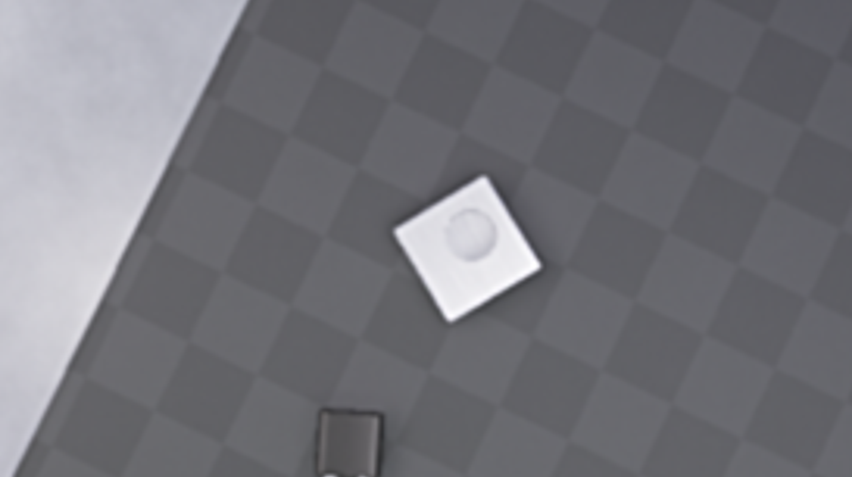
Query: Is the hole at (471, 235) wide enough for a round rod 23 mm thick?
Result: Yes.
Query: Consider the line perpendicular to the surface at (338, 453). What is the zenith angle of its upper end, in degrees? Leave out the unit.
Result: 1
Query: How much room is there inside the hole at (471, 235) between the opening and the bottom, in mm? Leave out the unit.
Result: 16
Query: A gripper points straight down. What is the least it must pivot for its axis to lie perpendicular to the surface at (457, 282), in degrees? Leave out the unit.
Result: 0
